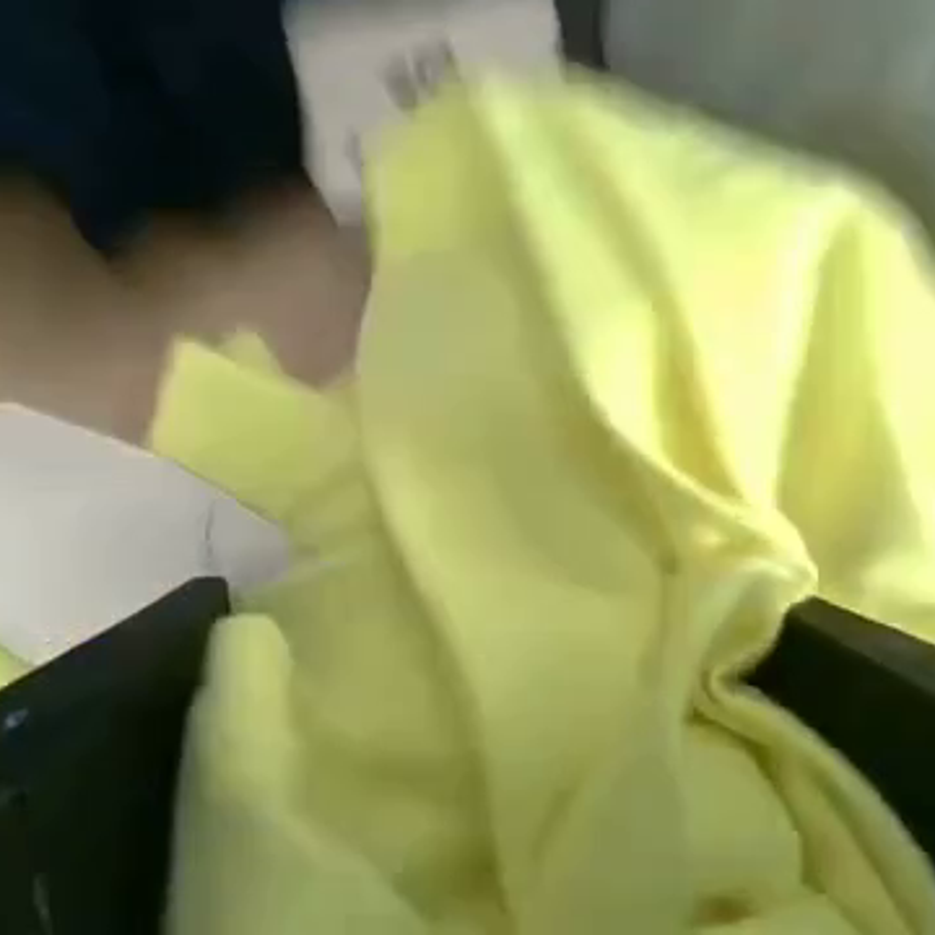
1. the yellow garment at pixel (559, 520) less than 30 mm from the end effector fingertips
Yes
